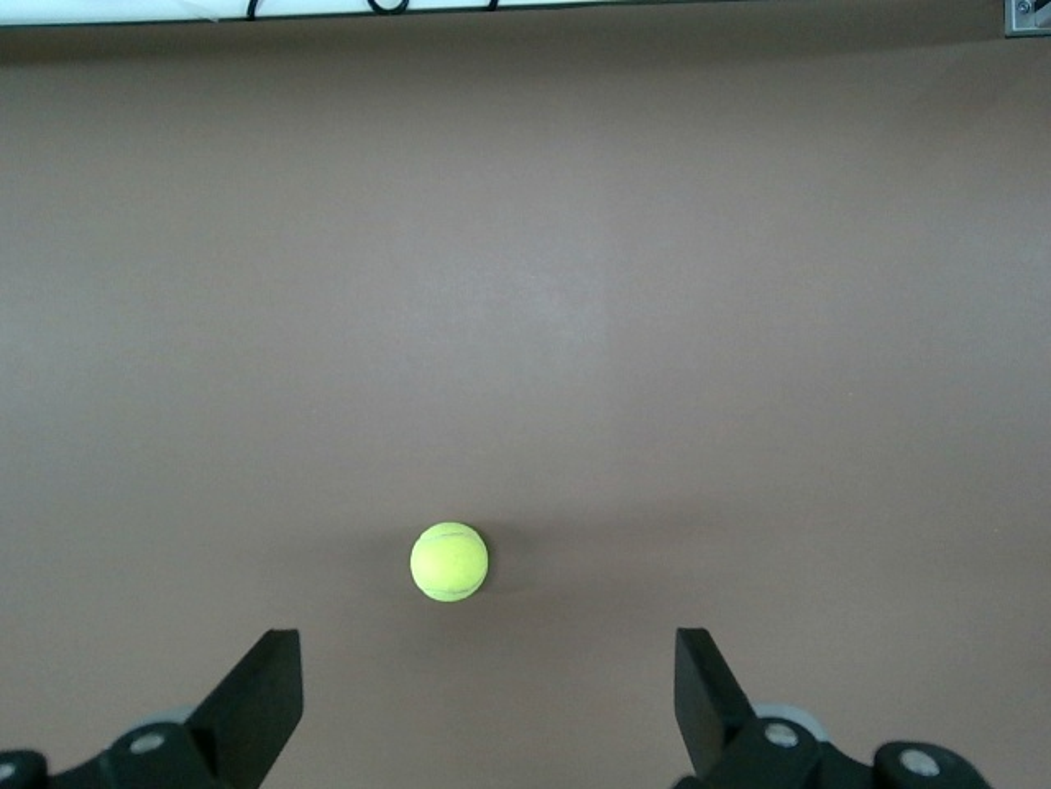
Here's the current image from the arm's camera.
Side to side, the width of the tennis ball is about 0.062m.
The camera sees the tennis ball at a depth of 0.518m.
